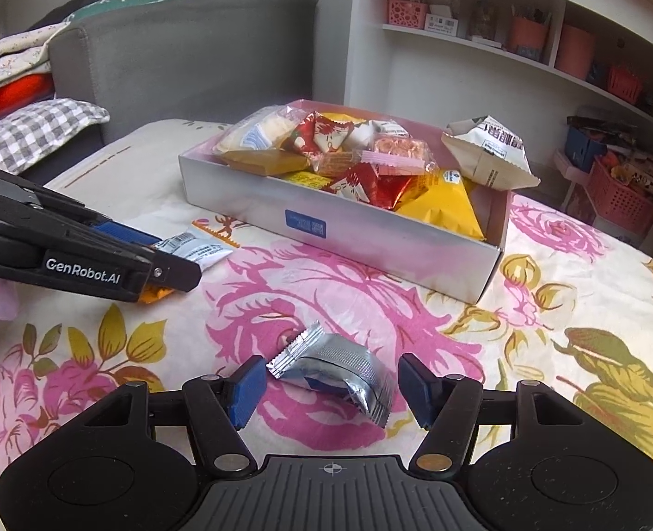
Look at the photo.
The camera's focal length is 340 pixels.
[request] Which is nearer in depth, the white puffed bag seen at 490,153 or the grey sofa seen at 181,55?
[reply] white puffed bag
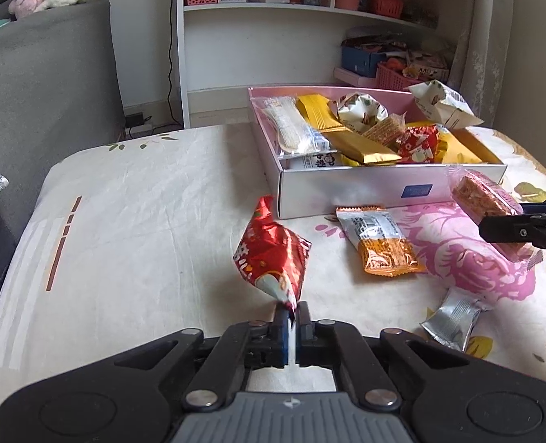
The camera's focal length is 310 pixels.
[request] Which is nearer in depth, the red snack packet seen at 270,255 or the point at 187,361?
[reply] point at 187,361
